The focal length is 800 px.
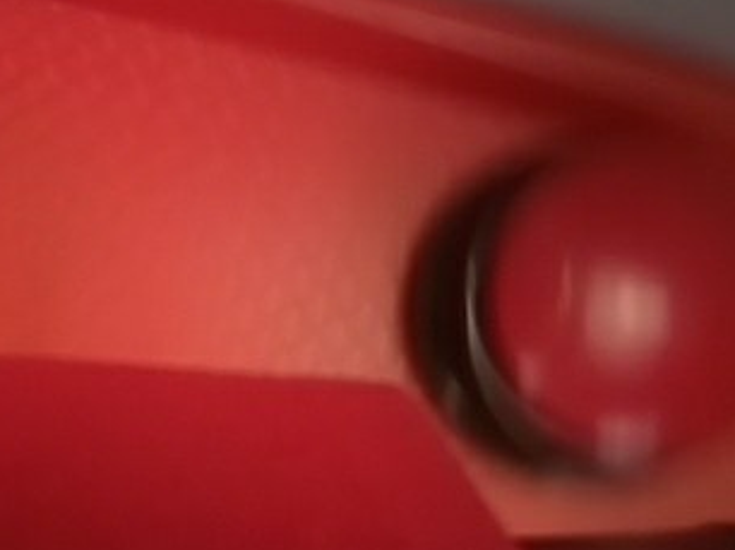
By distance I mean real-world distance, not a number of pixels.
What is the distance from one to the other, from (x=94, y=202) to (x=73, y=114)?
2.1cm

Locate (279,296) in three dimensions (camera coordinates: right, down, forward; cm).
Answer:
(-1.9, 0.5, 18.6)

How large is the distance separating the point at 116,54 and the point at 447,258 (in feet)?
0.294

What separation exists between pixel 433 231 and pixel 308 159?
0.110 feet

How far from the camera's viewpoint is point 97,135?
0.178 metres

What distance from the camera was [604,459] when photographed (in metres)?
0.168

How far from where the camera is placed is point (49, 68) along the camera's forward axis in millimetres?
176

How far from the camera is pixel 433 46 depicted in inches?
7.34

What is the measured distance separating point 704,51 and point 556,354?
10.0 centimetres

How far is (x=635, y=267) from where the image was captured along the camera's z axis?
16.9cm

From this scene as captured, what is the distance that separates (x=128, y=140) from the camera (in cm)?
18.0

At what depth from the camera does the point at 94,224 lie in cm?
17.7

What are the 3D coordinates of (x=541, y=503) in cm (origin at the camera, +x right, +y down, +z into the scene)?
(4.1, 5.3, 19.1)

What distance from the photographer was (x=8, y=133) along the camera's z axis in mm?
173

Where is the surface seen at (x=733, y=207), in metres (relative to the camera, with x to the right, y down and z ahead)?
(0.075, -0.014, 0.184)

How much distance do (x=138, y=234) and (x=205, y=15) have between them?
0.051m

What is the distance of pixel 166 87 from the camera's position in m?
0.184

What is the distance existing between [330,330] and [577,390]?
5.5 cm
